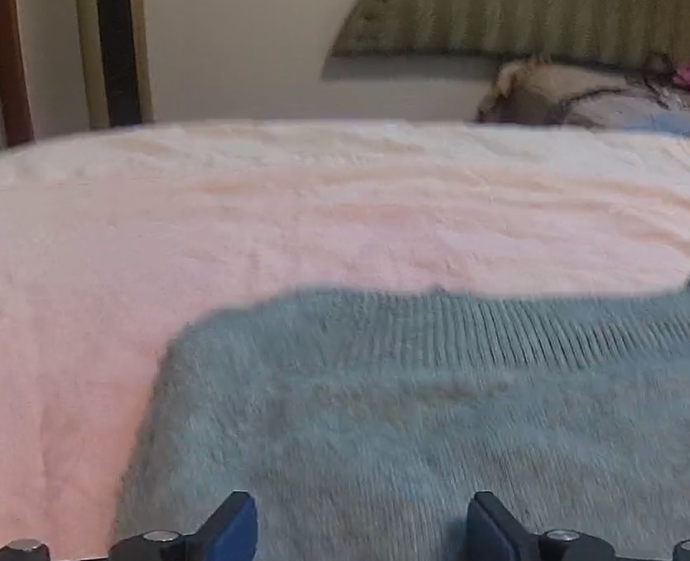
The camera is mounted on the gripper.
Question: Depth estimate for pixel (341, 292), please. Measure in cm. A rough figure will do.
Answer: 27 centimeters

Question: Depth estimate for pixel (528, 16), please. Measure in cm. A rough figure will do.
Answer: 126 centimeters

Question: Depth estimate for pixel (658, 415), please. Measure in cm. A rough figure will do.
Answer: 19 centimeters

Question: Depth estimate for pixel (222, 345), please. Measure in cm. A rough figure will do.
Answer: 22 centimeters

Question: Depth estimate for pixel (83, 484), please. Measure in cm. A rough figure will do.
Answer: 19 centimeters

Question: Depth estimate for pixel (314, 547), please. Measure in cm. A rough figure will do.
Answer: 15 centimeters

